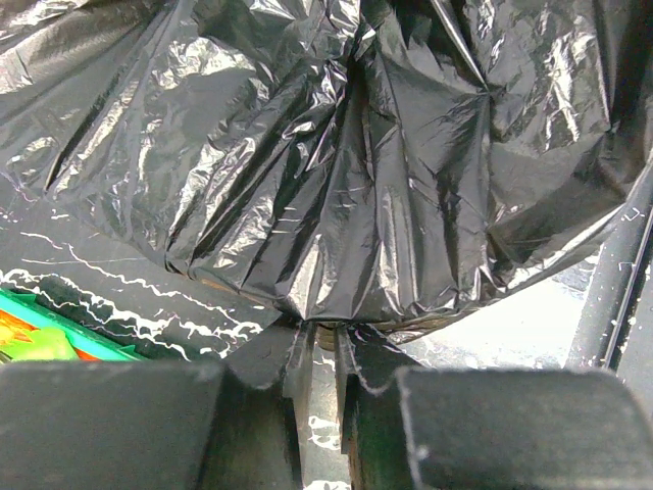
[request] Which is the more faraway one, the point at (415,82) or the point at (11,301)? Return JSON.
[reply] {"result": "point at (11,301)"}
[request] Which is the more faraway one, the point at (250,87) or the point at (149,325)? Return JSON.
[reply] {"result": "point at (149,325)"}
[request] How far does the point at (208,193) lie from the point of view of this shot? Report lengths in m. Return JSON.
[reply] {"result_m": 0.106}
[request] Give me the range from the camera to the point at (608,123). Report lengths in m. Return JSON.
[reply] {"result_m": 0.100}
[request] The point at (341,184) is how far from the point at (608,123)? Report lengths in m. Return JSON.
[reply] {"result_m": 0.070}
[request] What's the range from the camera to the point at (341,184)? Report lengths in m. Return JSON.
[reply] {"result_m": 0.112}
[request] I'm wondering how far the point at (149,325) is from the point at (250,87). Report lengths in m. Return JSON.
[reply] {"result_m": 0.359}
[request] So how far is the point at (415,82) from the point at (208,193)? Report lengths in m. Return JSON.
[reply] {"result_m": 0.068}
